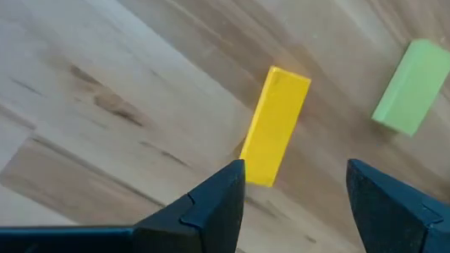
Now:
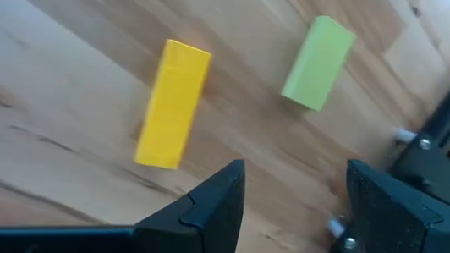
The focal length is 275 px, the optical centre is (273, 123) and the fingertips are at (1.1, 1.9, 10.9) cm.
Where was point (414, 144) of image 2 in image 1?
out of view
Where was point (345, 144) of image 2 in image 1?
[435, 169]
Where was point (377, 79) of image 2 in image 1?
out of view
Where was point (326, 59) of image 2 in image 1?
[423, 84]
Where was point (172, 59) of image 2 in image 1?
[273, 85]
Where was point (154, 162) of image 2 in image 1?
[251, 180]
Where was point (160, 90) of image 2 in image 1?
[260, 114]
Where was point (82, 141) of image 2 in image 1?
[194, 157]
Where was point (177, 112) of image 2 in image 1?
[275, 134]
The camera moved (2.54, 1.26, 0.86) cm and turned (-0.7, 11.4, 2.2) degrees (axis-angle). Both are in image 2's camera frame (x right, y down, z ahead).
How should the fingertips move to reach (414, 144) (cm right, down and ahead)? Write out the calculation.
Match in image 1: out of view, so can't triangulate
Depth ≈ 24.2 cm
Right of the camera = (x - centre x) × depth / focal length = (414 - 273) × 24.2 / 275 = 12.4 cm
Down from the camera = (y - centre y) × depth / focal length = (144 - 123) × 24.2 / 275 = 1.8 cm
From the fingertips = (right, down, depth) - fingertips = (12.4, 1.8, 24.2) - (1.1, 1.9, 10.9) = (11.3, -0.1, 13.3) cm
Would the fingertips close on that exact spot? no
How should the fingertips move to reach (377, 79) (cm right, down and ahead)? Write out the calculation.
Match in image 1: out of view, so can't triangulate
Depth ≈ 23.1 cm
Right of the camera = (x - centre x) × depth / focal length = (377 - 273) × 23.1 / 275 = 8.7 cm
Down from the camera = (y - centre y) × depth / focal length = (79 - 123) × 23.1 / 275 = -3.7 cm
From the fingertips = (right, down, depth) - fingertips = (8.7, -3.7, 23.1) - (1.1, 1.9, 10.9) = (7.6, -5.6, 12.2) cm
Would the fingertips close on that exact spot? no
